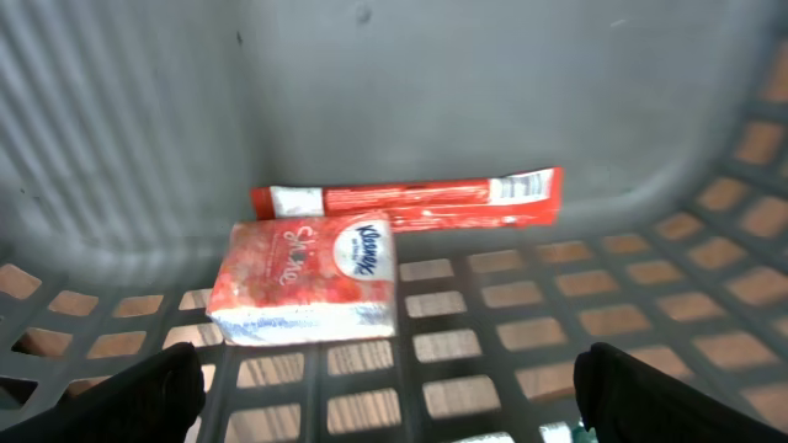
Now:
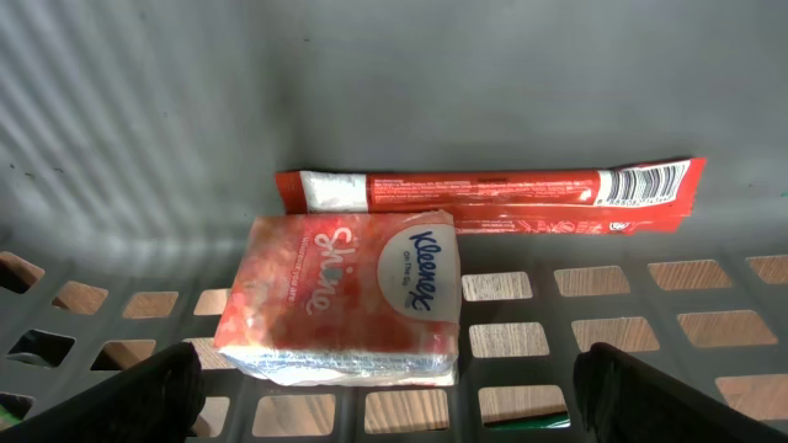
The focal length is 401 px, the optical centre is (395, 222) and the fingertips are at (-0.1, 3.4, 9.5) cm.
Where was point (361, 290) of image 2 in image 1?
[321, 265]
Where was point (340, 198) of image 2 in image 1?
[302, 206]
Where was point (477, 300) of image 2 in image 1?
[411, 280]
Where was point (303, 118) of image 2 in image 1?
[273, 147]
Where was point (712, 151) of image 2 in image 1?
[569, 163]
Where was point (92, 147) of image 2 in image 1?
[98, 172]
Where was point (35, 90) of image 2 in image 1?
[57, 127]
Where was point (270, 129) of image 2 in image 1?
[246, 157]
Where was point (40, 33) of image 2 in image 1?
[71, 85]
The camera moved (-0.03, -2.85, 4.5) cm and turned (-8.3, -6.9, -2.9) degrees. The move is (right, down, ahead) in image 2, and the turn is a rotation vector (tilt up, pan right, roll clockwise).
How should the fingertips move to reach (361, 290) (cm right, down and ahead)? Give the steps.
Match in image 1: (321, 265)
Lens distortion: small
Corrected for the turn = (321, 265) rotated by (8.3, 6.9, 2.9) degrees = (370, 204)
Shift in y = 204 - 290 = -86 px
Pixels from centre = 204 - 222 = -18 px
Depth = (focal length × move down - pixels from centre × move ahead) / shift = (401 × (-2.85) - (-18) × 4.5) / (-86) = (-1142.85 - (-81)) / (-86) = -1061.85 / (-86) = 12.3 cm
Right of the camera = (x - centre x) × depth / focal length = (361 - 395) × 12.3 / 401 = -1.0 cm
Down from the camera = (y - centre y) × depth / focal length = (290 - 222) × 12.3 / 401 = 2.1 cm
Offset = (right, down, depth) - fingertips = (-1.0, 2.1, 12.3) - (-0.1, 3.4, 9.5) = (-0.9, -1.3, 2.8) cm
Between the fingers? no
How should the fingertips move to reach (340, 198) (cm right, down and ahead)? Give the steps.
Match in image 1: (302, 206)
Lens distortion: small
Corrected for the turn = (302, 206) rotated by (8.3, 6.9, 2.9) degrees = (353, 144)
Shift in y = 144 - 198 = -54 px
Pixels from centre = 144 - 222 = -78 px
Depth = (focal length × move down - pixels from centre × move ahead) / shift = (401 × (-2.85) - (-78) × 4.5) / (-54) = (-1142.85 - (-351)) / (-54) = -791.85 / (-54) = 14.7 cm
Right of the camera = (x - centre x) × depth / focal length = (340 - 395) × 14.7 / 401 = -2.0 cm
Down from the camera = (y - centre y) × depth / focal length = (198 - 222) × 14.7 / 401 = -0.9 cm
Offset = (right, down, depth) - fingertips = (-2.0, -0.9, 14.7) - (-0.1, 3.4, 9.5) = (-1.9, -4.3, 5.2) cm
Between the fingers? no
